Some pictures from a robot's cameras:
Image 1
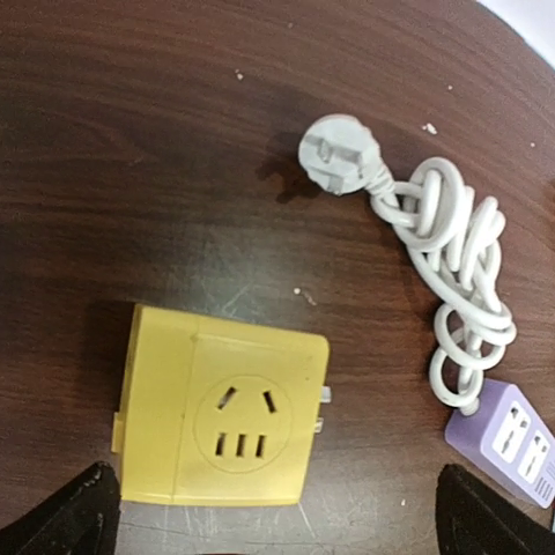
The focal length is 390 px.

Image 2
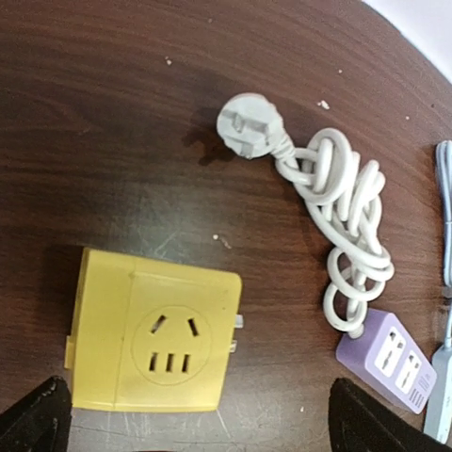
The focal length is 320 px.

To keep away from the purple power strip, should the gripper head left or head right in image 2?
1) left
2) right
1
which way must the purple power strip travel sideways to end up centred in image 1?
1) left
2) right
1
